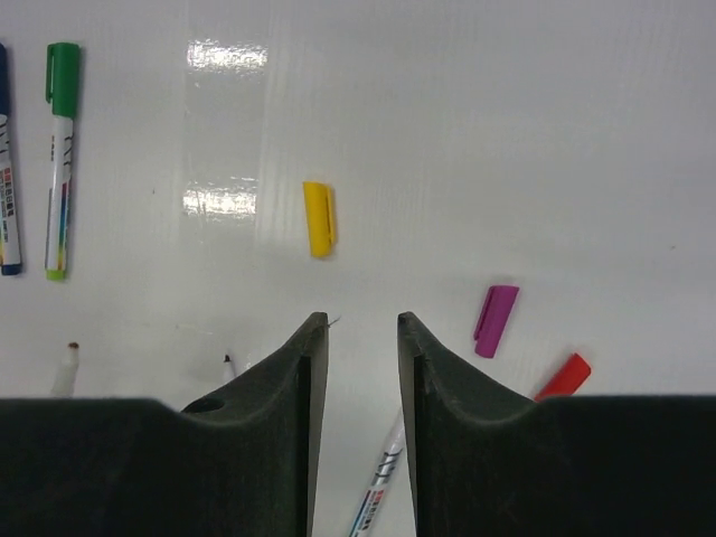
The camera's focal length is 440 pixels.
Behind the spot at pixel (629,176), at a greater camera distance, sits the spot at pixel (218,206), by 3.6 cm.
Behind the spot at pixel (612,222), at a greater camera distance, sits the spot at pixel (82,279), by 5.2 cm.
Behind the spot at pixel (597,77), at a greater camera distance, sits the spot at pixel (231,168), by 3.6 cm.
Relative to the camera, the spot at pixel (39,157) sits at a depth of 27.0 cm.
